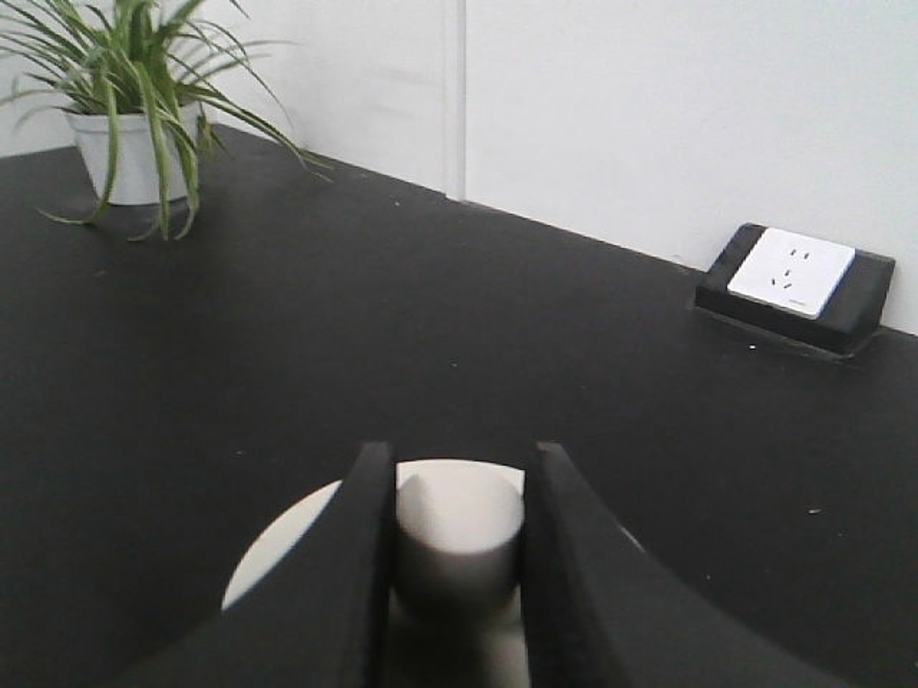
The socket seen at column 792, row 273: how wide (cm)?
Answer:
about 8.4 centimeters
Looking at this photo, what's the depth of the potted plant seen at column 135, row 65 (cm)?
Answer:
about 90.8 centimeters
